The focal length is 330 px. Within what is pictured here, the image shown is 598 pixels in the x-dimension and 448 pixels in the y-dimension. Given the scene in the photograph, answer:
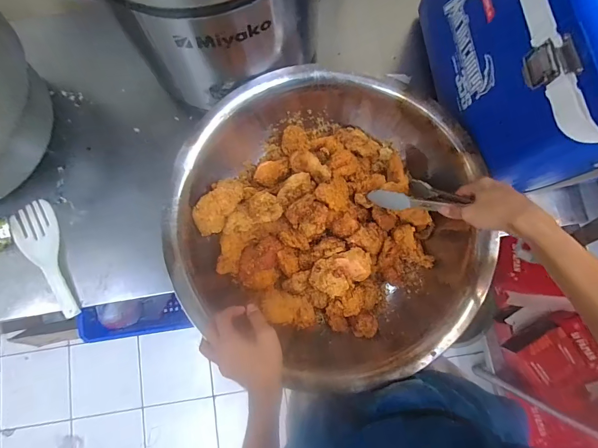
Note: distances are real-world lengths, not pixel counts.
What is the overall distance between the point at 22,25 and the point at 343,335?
43.27 inches

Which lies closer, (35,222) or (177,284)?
(177,284)

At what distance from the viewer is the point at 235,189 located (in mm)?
629

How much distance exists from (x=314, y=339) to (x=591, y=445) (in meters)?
1.091

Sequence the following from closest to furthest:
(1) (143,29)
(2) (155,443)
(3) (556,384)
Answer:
(1) (143,29) < (3) (556,384) < (2) (155,443)

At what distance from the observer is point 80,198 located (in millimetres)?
744

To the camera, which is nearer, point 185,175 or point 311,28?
point 185,175

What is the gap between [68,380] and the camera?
5.006ft

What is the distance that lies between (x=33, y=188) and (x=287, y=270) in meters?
0.576

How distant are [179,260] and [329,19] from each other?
700 millimetres

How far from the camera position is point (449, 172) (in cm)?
60.8

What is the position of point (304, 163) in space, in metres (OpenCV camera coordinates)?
(0.010, -0.119, 0.661)

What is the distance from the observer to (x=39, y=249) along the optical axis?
2.326 feet

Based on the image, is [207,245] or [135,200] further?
[135,200]

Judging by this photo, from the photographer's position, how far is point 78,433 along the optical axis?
149.5 centimetres

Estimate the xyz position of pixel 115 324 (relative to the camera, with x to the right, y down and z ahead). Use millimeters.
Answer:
(-634, 347, 1165)

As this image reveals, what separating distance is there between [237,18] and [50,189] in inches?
21.10

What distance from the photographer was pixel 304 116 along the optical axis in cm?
69.6

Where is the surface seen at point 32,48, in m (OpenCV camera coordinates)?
(-0.701, -0.462, 0.889)

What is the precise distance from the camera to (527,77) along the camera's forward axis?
0.426 m

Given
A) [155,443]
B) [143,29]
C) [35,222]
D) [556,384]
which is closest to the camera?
[143,29]

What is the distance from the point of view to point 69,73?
0.978 m

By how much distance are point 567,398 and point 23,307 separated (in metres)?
1.501
